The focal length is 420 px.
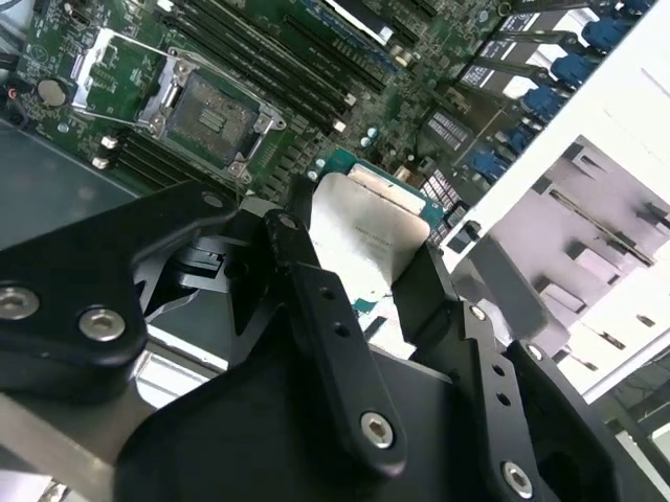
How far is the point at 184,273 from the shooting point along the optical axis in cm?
10.4

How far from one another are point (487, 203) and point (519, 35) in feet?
0.467

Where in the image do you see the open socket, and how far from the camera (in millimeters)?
(204, 116), 333 millimeters

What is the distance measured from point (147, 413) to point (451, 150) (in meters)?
0.238

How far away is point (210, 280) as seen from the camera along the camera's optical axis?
0.352ft

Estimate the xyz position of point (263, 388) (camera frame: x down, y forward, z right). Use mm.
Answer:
(24, 71, -12)

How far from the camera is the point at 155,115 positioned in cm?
32.8

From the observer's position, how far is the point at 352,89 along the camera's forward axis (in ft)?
1.071

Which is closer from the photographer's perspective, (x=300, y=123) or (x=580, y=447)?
(x=580, y=447)

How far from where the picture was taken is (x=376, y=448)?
60mm

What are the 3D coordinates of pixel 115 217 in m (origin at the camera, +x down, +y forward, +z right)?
(-0.006, 0.086, -0.046)

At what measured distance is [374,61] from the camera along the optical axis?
31.8 cm

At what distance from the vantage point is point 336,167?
5.42 inches

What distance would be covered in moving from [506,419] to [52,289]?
3.30 inches

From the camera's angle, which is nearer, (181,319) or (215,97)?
(181,319)

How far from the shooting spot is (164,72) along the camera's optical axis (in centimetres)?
30.8

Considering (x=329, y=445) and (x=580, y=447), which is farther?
(x=580, y=447)

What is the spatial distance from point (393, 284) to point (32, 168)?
0.298m
